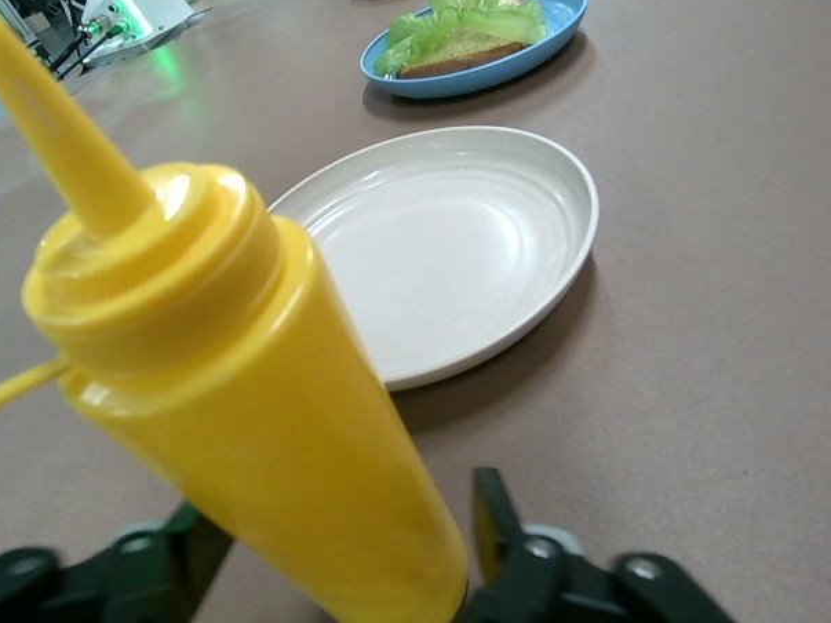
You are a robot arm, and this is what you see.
Which would a tape measure from the camera show a bigger reading for, the lettuce or the yellow squeeze bottle at x=186, y=302?
(A) the yellow squeeze bottle
(B) the lettuce
B
With y measured downward from the top of the image, whose center has the lower y number, the lettuce or the yellow squeeze bottle at x=186, y=302?
(A) the yellow squeeze bottle
(B) the lettuce
B
From the camera's view, which of right or left makes the statement 'the lettuce lies to the ___ of the yellow squeeze bottle at x=186, y=302' true?
(A) left
(B) right
B
If the camera were focused on the lettuce, would switching to the yellow squeeze bottle at x=186, y=302 mean focusing nearer?
(A) yes
(B) no
A
In a horizontally flipped copy of this image, which side of the yellow squeeze bottle at x=186, y=302 would the lettuce be on, right or left?
(A) right
(B) left
B
In image coordinates where y increases downward, which object has the bigger y value: the lettuce or the yellow squeeze bottle at x=186, y=302?
(A) the yellow squeeze bottle
(B) the lettuce
A
